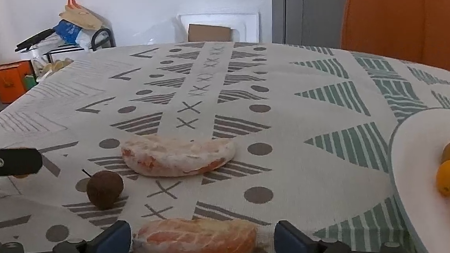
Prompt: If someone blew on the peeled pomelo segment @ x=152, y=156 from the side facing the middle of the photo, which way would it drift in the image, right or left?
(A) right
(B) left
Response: B

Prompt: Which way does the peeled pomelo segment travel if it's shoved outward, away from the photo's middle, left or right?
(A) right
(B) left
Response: B

